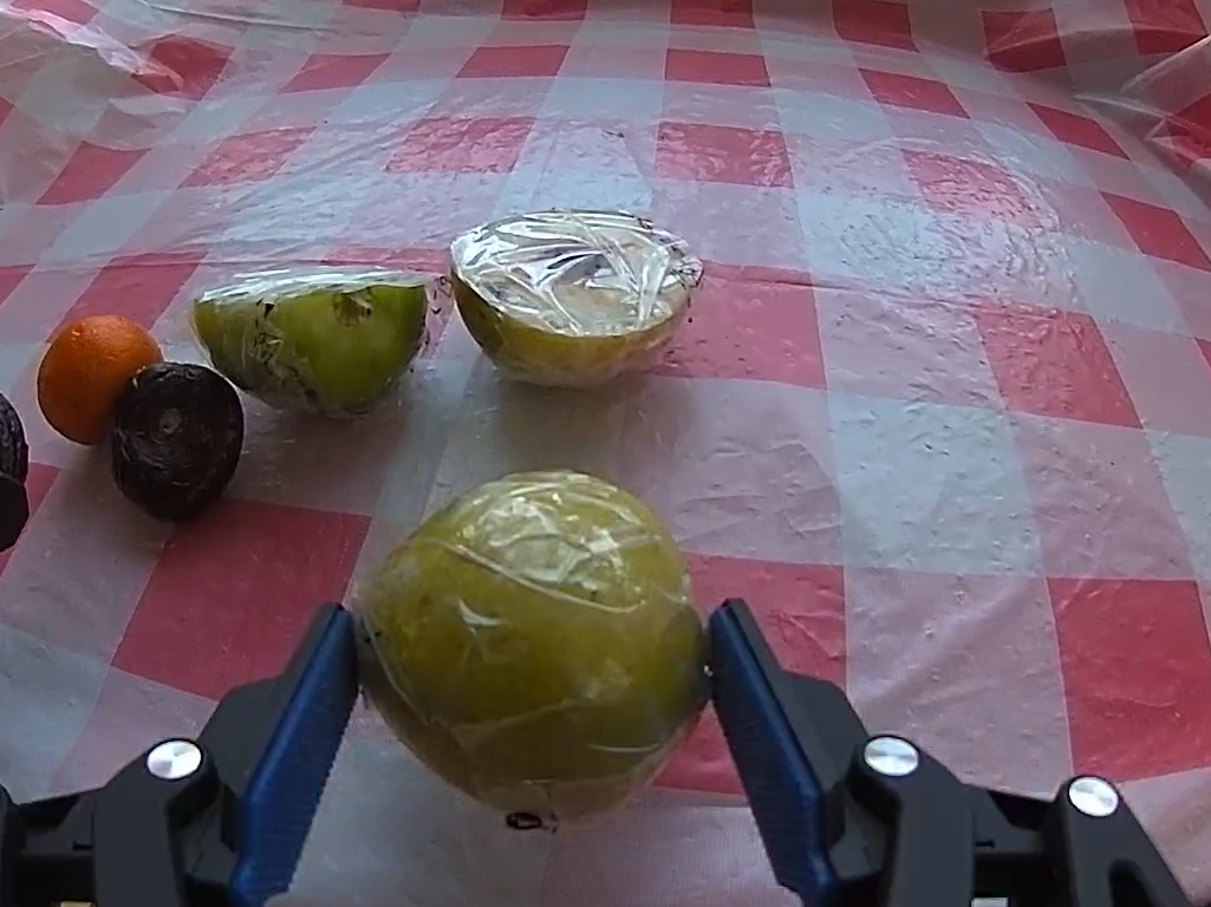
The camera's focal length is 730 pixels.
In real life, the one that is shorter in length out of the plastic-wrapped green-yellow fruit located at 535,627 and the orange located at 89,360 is the orange.
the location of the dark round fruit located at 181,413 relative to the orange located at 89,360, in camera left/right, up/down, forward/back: 3.3 centimeters to the right, 1.5 centimeters down and 0.1 centimeters back
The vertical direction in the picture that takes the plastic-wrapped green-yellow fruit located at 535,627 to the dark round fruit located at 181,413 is up.
